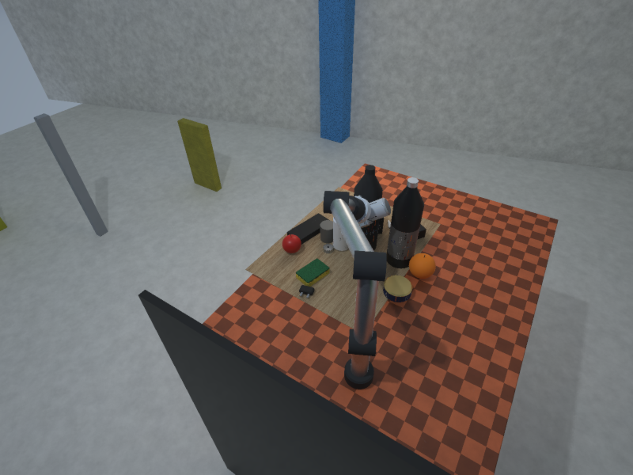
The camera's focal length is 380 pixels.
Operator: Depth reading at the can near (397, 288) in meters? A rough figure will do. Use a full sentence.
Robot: The photo places the can near (397, 288) at a depth of 1.1 meters.
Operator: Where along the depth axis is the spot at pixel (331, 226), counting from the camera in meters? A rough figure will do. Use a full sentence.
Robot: The camera is separated from the spot at pixel (331, 226) by 1.3 meters.
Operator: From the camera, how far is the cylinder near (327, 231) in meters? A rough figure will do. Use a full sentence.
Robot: Measured from the camera, the cylinder near (327, 231) is 1.3 meters away.
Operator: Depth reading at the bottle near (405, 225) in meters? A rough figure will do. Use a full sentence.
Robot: The z-distance from the camera to the bottle near (405, 225) is 1.1 meters.
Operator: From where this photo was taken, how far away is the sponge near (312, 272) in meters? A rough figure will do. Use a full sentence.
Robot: The photo places the sponge near (312, 272) at a depth of 1.2 meters.
